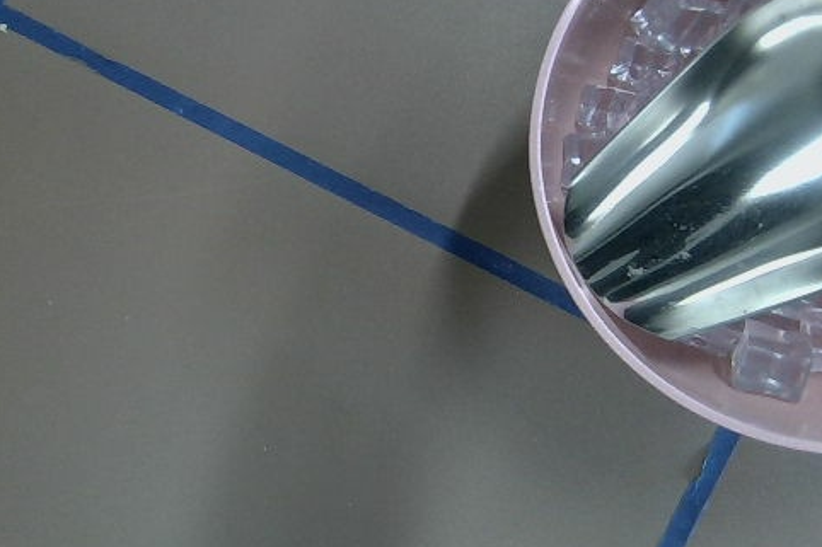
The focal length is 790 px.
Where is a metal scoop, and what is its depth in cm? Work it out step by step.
Pixel: (758, 190)
Opposite edges: (718, 39), (806, 294)
Apparent size = sqrt((806 - 718)**2 + (294 - 39)**2) = 270 px
Physical size ~ 9.5 cm
Distance from the camera = focal length * physical size / apparent size = 790 * 9.5 / 270 = 27.8 cm
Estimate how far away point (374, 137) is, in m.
0.37
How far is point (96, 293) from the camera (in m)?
0.38
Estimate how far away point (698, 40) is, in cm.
31.6
